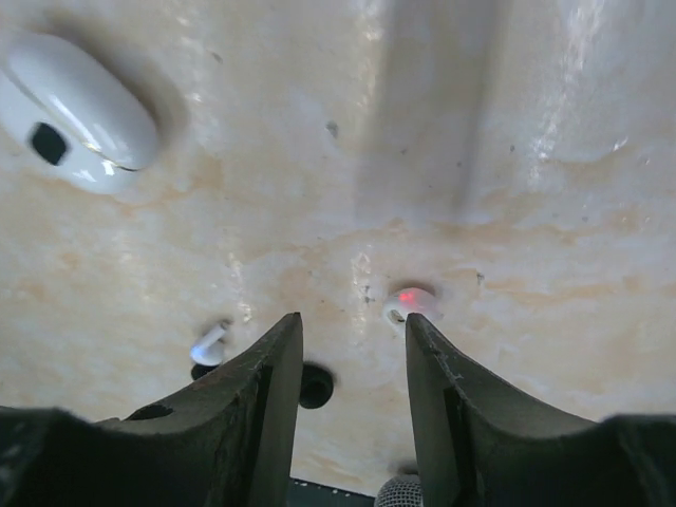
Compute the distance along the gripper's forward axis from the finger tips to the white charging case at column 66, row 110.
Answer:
5.1 centimeters
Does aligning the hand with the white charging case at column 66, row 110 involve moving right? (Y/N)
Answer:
N
